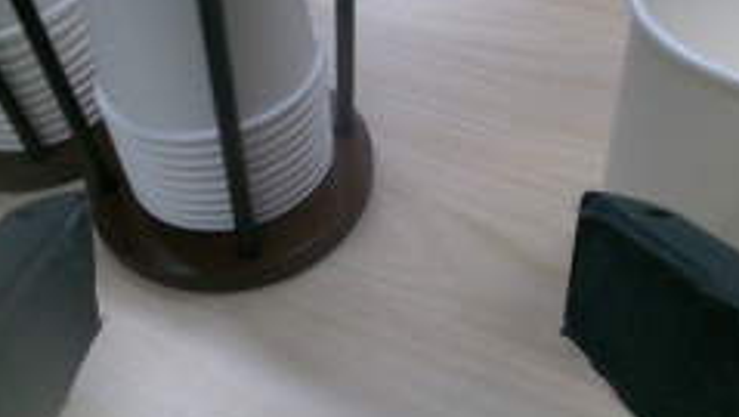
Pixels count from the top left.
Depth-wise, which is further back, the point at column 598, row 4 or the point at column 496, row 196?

The point at column 598, row 4

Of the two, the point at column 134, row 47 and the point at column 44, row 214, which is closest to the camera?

The point at column 44, row 214

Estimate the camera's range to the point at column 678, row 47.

15.5cm

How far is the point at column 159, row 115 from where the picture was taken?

18.8cm

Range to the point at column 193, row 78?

17.8cm

